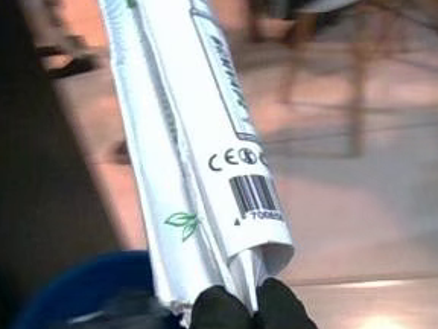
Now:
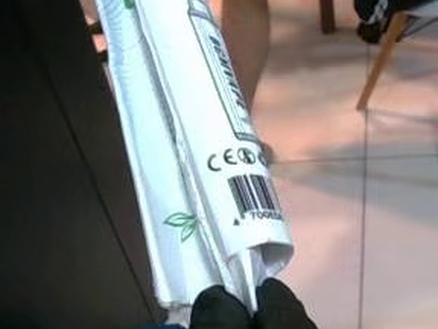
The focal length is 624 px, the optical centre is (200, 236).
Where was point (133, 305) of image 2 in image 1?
[88, 258]
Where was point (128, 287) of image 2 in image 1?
[83, 242]
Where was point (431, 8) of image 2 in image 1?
[320, 5]
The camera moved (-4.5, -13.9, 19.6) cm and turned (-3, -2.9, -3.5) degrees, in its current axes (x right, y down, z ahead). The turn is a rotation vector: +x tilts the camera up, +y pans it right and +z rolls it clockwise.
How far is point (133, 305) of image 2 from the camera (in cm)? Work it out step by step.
Same point in image 1: (88, 258)
Lens distortion: small
Corrected for the turn = (88, 258) rotated by (3, 2.9, 3.5) degrees = (120, 219)
Parallax in y = 219 − 305 = -86 px
Pixels from centre = 219 − 236 = -17 px
Depth = (focal length × move down − pixels from centre × move ahead) / parallax = (624 × (-13.9) − (-17) × 19.6) / (-86) = (-8673.6 − (-333.2)) / (-86) = -8340.4 / (-86) = 97.0 cm
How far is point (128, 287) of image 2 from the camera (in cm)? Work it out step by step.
Same point in image 1: (83, 242)
Lens distortion: small
Corrected for the turn = (83, 242) rotated by (3, 2.9, 3.5) degrees = (116, 203)
Parallax in y = 203 − 287 = -84 px
Pixels from centre = 203 − 236 = -33 px
Depth = (focal length × move down − pixels from centre × move ahead) / parallax = (624 × (-13.9) − (-33) × 19.6) / (-84) = (-8673.6 − (-646.8)) / (-84) = -8026.8 / (-84) = 95.6 cm
